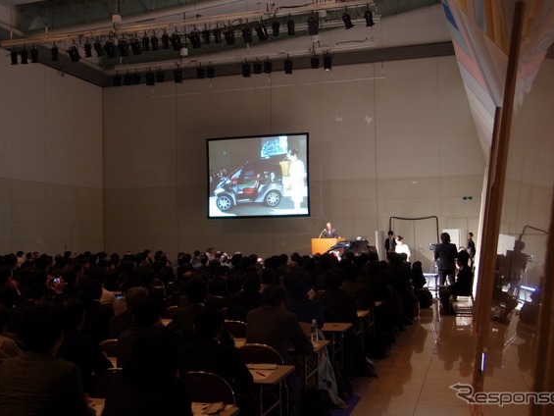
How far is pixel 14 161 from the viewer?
15941mm

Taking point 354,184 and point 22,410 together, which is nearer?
point 22,410

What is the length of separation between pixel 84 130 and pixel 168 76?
339 centimetres

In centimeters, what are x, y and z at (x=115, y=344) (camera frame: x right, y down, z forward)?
(-130, 110, 456)

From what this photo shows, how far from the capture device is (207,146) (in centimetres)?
1830

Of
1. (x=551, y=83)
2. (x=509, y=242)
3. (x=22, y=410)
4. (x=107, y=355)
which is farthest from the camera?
(x=107, y=355)

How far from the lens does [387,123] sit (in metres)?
17.7

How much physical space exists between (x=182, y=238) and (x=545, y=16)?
18392 millimetres

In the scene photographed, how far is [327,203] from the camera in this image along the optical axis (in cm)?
1810

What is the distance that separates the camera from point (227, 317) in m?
6.25

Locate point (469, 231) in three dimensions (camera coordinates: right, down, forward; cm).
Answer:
(560, 67, 1676)

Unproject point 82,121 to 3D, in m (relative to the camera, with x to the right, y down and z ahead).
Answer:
(-6.57, -2.94, 19.15)

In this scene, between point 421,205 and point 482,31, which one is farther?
point 421,205

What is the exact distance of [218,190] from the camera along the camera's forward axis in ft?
60.0

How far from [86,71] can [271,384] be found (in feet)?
58.2

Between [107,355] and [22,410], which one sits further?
[107,355]

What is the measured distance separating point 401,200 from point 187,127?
7.59 metres

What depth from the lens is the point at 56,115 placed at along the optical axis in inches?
696

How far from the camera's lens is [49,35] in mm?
13494

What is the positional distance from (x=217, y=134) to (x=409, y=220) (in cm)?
691

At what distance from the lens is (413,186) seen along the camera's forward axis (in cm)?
1738

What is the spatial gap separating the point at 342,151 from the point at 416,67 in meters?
3.36

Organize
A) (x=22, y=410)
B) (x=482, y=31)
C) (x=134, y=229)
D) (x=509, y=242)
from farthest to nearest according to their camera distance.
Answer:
(x=134, y=229) → (x=482, y=31) → (x=22, y=410) → (x=509, y=242)
